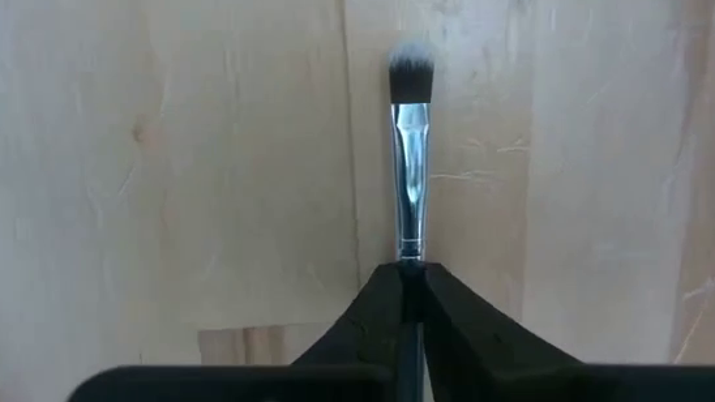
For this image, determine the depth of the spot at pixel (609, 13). 3.8 inches, roughly.
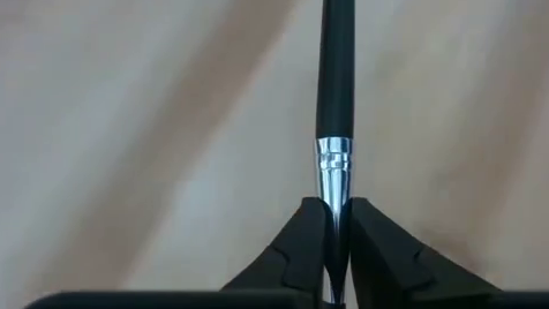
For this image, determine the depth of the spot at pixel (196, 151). 6.1 inches, roughly.
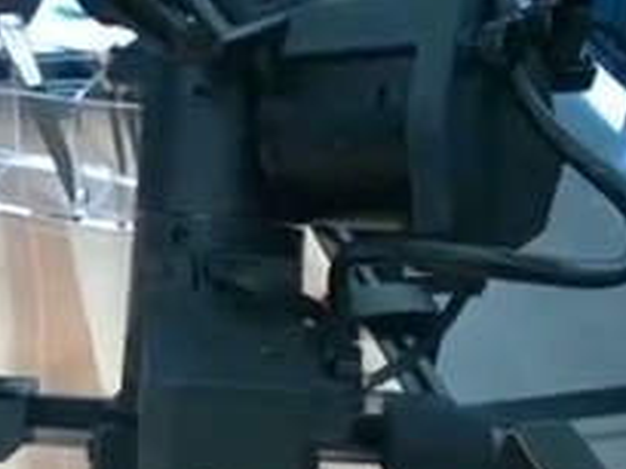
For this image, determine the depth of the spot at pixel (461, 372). 75.3 inches, roughly.
